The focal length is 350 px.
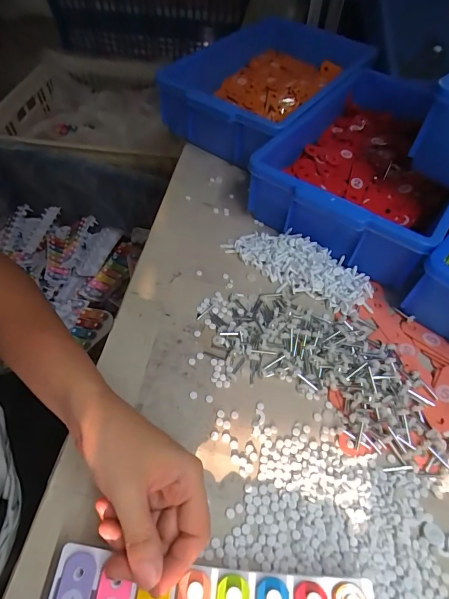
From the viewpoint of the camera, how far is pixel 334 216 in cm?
39.8

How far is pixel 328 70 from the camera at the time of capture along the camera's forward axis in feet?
2.164

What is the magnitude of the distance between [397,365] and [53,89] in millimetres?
1529

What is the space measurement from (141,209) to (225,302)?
67.9 cm

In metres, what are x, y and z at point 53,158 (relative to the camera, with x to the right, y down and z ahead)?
(-0.486, -0.399, 0.993)

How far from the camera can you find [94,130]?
117.8 cm

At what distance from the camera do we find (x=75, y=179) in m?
1.001

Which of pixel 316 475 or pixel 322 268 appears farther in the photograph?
pixel 322 268

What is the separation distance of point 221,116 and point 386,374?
0.398m

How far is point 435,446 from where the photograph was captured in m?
0.334

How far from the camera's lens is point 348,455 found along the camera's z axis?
33.2 cm

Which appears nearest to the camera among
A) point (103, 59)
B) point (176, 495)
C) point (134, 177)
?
point (176, 495)

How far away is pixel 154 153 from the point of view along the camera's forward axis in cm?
106.1

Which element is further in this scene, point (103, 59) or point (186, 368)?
point (103, 59)

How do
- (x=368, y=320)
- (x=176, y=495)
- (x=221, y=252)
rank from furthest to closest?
(x=221, y=252) → (x=368, y=320) → (x=176, y=495)

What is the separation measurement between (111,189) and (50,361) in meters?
0.789

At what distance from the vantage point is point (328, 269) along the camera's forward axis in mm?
433

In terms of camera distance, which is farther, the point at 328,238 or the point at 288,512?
the point at 328,238

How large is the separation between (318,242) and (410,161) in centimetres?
15.2

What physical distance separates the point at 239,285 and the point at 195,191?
0.182 metres

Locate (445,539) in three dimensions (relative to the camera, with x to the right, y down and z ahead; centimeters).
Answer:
(18.7, 20.3, 29.6)

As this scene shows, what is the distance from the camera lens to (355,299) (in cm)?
42.3

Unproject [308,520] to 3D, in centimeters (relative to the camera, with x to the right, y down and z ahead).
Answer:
(7.2, 19.0, 30.0)
